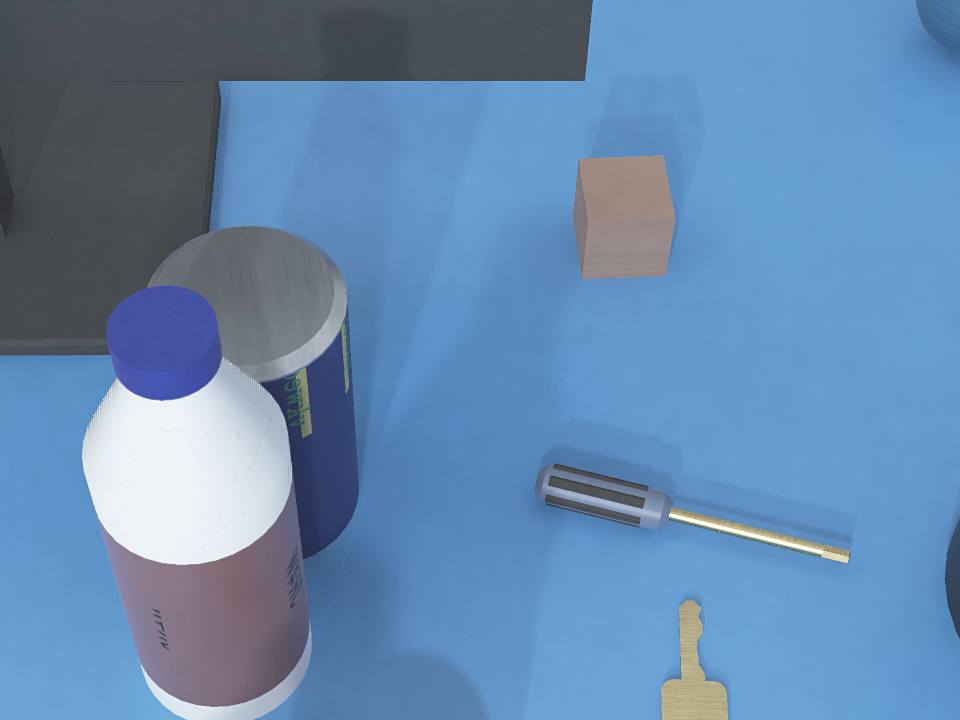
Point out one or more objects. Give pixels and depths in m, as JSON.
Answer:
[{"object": "bottle", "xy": [198, 513], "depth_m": 0.489}]

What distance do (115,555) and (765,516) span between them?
10.02 inches

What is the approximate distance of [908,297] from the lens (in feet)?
2.352

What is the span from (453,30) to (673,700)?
26.6 centimetres

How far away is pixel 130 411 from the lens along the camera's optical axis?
477mm

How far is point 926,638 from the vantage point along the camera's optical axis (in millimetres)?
620

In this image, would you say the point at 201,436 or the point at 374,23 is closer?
the point at 201,436

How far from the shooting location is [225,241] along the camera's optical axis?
1.857ft

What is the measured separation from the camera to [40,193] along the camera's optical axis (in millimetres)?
727

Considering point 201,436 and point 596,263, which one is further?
point 596,263

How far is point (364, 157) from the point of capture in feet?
2.487

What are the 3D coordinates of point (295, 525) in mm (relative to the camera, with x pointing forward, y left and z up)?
(541, 58, -52)

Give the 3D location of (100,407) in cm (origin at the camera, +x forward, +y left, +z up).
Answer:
(50.0, 11.1, -1.4)

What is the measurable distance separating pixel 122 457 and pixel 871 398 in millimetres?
327

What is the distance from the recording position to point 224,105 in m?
0.776

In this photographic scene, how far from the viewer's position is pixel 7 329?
683 mm

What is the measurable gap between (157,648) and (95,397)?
15.1cm

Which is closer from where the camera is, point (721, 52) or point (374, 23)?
point (374, 23)
